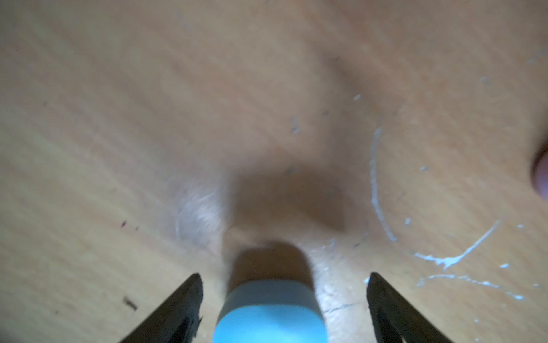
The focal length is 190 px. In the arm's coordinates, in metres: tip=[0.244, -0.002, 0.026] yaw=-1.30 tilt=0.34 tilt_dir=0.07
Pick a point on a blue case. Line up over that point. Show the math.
Blue case: at (268, 314)
Going straight down, the gripper lands at: (278, 257)
Error right in the picture: about -0.006 m
Error up in the picture: about -0.014 m
Picture right, in the arm's axes = (cos(yaw), sin(yaw)) = (cos(-1.30), sin(-1.30)) = (0.267, -0.964)
Picture up, in the arm's axes = (-sin(yaw), cos(yaw)) = (0.964, 0.267)
Move = error right * picture right + error up * picture up = -0.006 * (0.267, -0.964) + (-0.014) * (0.964, 0.267) = (-0.015, 0.002) m
New position = tip + move = (0.244, -0.002) + (-0.015, 0.002) = (0.229, 0.000) m
Distance to move = sqrt((-0.015)^2 + 0.002^2) = 0.015 m
Already lined up (within 0.02 m)? 0.015 < 0.02, so yes
